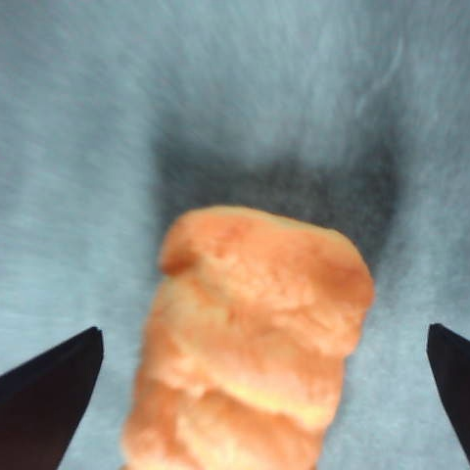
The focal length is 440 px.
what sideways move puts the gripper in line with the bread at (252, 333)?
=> left by 4 millimetres
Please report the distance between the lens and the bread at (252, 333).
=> 107 millimetres
